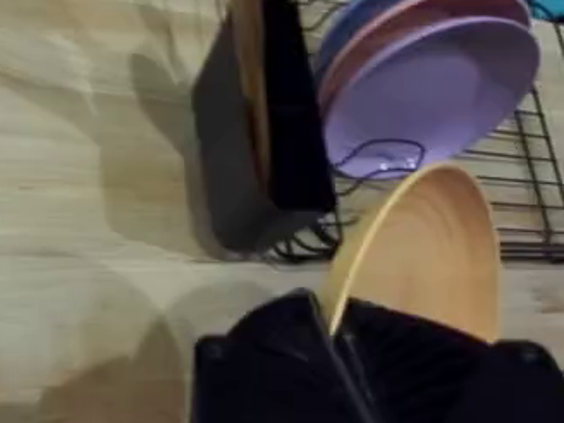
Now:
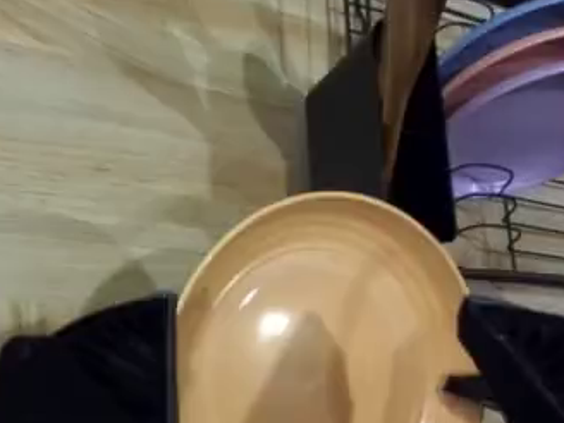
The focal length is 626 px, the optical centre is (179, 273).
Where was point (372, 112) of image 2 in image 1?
[236, 91]
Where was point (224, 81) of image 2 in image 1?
[109, 83]
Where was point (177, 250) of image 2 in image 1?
[69, 254]
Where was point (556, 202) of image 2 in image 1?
[484, 173]
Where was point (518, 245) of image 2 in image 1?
hidden
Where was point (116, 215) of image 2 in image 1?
out of view
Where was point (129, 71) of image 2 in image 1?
[7, 81]
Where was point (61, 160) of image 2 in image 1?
out of view
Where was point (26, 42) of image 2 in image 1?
out of view
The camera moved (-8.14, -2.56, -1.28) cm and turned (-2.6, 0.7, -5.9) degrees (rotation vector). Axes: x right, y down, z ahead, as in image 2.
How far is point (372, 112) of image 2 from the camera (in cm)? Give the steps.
Same point in image 1: (236, 91)
Lens distortion: small
Corrected for the turn = (236, 91) rotated by (2.6, -0.7, 5.9) degrees = (249, 67)
Shift in x = 249 - 372 = -123 px
Pixels from centre = 249 - 179 = 70 px
Depth = (focal length · move right - pixels from centre · move ahead) / shift = (626 · (-8.14) - 70 · (-1.28)) / (-123) = (-5095.64 - (-89.6)) / (-123) = -5006.04 / (-123) = 40.7 cm
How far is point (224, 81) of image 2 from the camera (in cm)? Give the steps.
Same point in image 1: (109, 83)
Lens distortion: small
Corrected for the turn = (109, 83) rotated by (2.6, -0.7, 5.9) degrees = (122, 45)
Shift in x = 122 - 224 = -102 px
Pixels from centre = 122 - 179 = -57 px
Depth = (focal length · move right - pixels from centre · move ahead) / shift = (626 · (-8.14) - (-57) · (-1.28)) / (-102) = (-5095.64 - 72.96) / (-102) = -5168.6 / (-102) = 50.7 cm
